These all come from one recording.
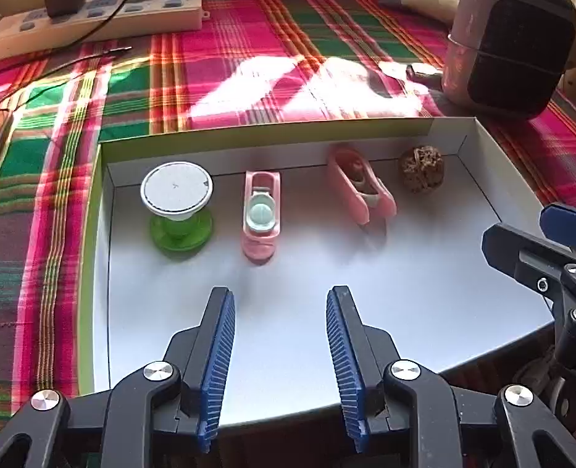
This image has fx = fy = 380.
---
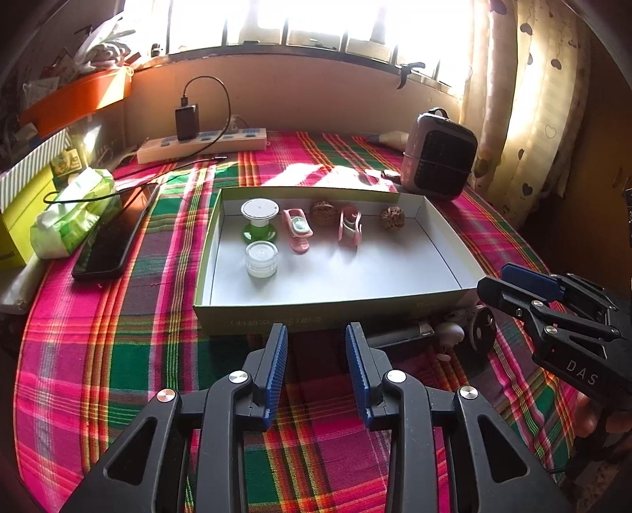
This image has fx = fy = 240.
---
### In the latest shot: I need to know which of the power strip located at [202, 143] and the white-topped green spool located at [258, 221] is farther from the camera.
The power strip.

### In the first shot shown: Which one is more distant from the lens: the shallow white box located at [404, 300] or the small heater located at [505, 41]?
The small heater.

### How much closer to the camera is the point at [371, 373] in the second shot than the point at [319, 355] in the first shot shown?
8.4 centimeters.

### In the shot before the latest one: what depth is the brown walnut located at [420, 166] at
Approx. 20.8 centimeters.

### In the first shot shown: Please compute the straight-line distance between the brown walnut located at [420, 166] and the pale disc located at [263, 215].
Approx. 9.8 centimeters.

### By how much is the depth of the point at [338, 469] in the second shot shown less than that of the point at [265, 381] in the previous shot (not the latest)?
4.8 centimeters.

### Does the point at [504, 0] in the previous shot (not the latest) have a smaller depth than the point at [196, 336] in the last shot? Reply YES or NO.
NO.

